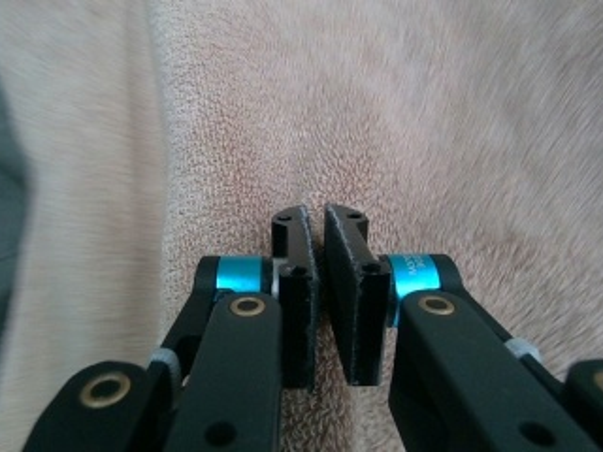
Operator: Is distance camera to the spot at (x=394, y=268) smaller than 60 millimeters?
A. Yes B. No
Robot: B
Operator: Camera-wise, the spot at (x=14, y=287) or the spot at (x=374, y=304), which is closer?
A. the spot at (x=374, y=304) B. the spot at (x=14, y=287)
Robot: A
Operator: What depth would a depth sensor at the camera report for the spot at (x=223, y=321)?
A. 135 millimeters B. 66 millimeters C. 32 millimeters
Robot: B
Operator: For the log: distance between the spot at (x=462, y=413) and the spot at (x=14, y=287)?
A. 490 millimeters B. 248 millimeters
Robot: B
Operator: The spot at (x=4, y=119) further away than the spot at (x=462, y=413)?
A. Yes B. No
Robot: A
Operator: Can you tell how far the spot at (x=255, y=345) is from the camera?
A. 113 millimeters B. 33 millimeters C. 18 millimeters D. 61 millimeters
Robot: D
